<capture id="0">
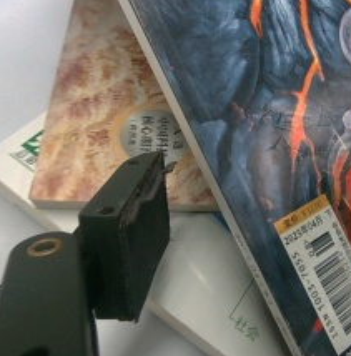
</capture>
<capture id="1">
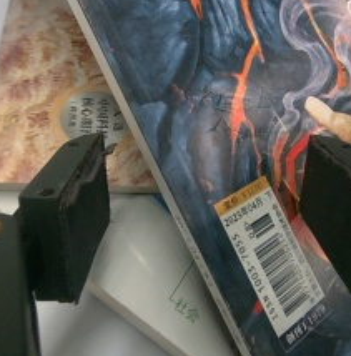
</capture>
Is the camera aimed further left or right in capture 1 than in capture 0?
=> right
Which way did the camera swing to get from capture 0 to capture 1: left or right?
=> right
